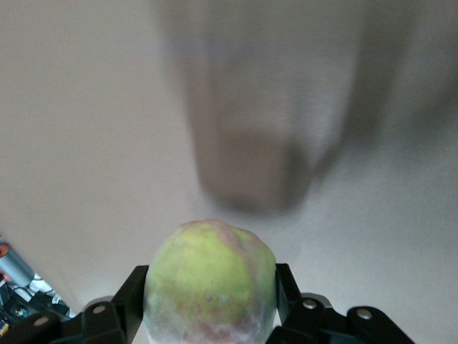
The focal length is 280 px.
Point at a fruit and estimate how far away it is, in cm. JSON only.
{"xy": [210, 282], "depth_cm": 11.8}
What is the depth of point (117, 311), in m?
0.114
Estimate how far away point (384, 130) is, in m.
0.128
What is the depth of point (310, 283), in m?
0.228
